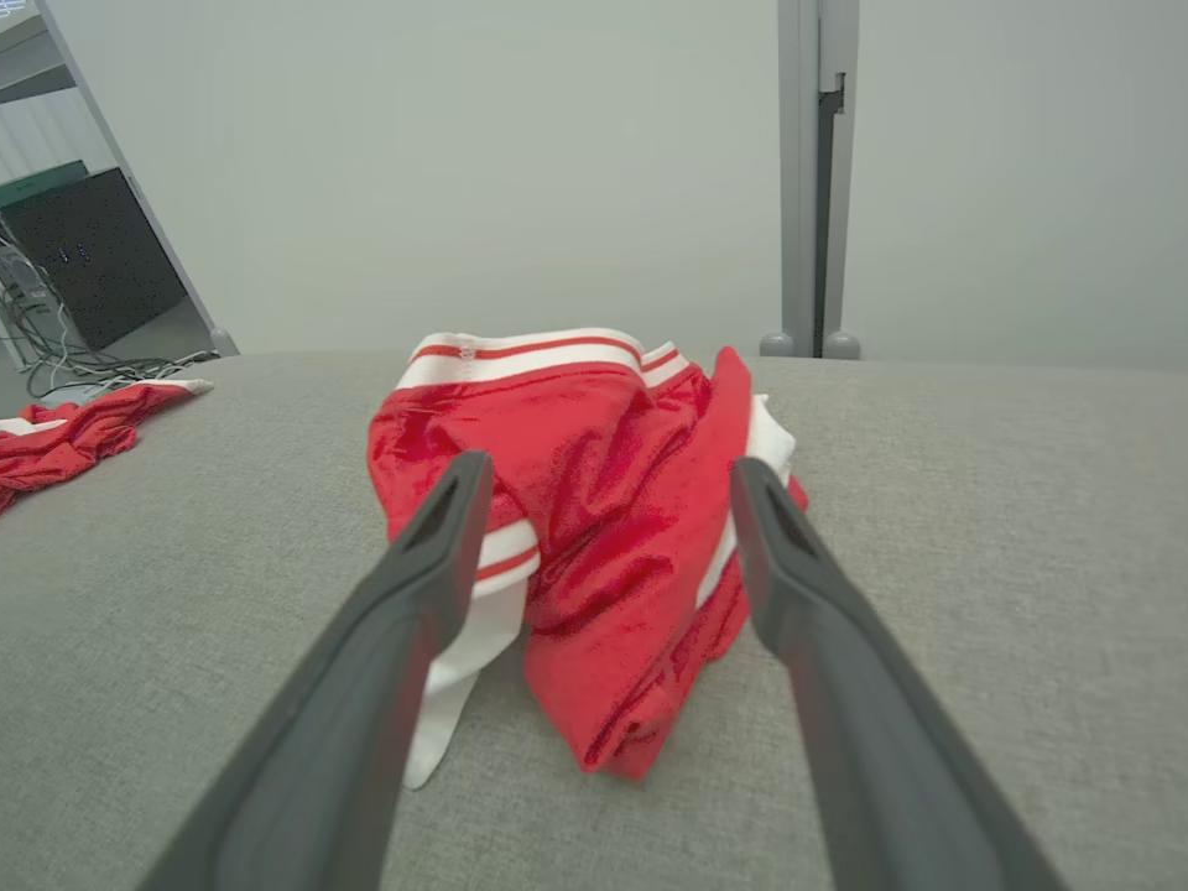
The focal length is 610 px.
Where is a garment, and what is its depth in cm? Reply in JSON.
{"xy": [595, 495], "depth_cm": 19.2}
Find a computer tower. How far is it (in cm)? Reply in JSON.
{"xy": [14, 286], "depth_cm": 176.1}
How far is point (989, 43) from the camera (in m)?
0.489
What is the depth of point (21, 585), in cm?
33.3
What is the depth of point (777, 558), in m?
0.083
